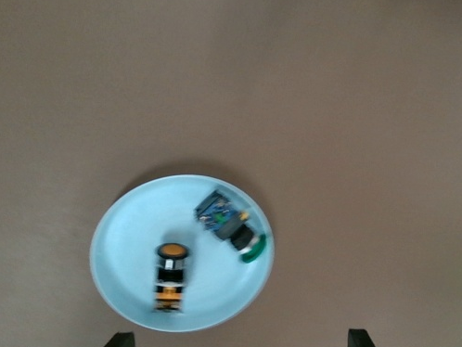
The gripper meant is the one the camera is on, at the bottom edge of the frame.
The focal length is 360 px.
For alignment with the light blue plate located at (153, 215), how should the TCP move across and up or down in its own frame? left by 0.11 m; up by 0.03 m
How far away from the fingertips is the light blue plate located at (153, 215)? ~0.24 m
